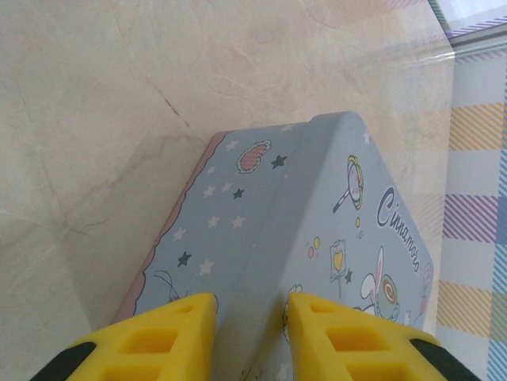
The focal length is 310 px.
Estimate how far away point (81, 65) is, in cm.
11.7
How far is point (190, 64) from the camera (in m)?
0.153
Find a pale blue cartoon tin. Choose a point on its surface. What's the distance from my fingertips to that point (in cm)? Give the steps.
Where the fingertips would meet: at (251, 309), depth ≈ 9.3 cm
Pale blue cartoon tin: at (317, 206), depth ≈ 10.2 cm
Ahead = object depth - fingertip depth = 10.2 - 9.3 = 0.9 cm
Right of the fingertips ≈ 2.2 cm
Down from the fingertips ≈ -3.0 cm
Straight-line distance = sqrt(ahead^2 + right^2 + down^2) = sqrt(0.9^2 + 2.2^2 + (-3.0)^2) = 3.8 cm
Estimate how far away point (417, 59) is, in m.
0.417
